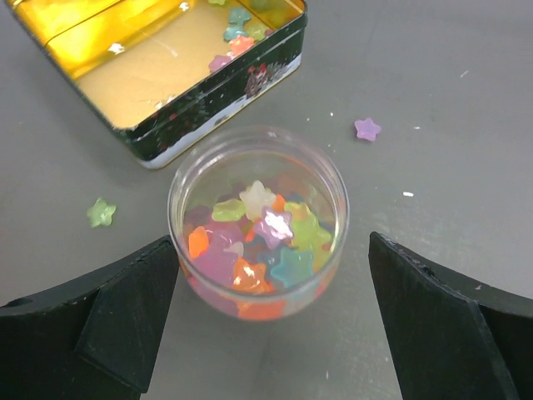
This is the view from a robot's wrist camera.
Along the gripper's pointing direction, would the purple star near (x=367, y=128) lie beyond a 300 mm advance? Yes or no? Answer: no
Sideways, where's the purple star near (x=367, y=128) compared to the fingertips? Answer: Roughly 3.1 in right.
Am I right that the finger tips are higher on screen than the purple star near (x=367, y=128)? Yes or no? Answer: No.
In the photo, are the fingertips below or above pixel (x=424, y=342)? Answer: In the photo, the fingertips are above pixel (x=424, y=342).
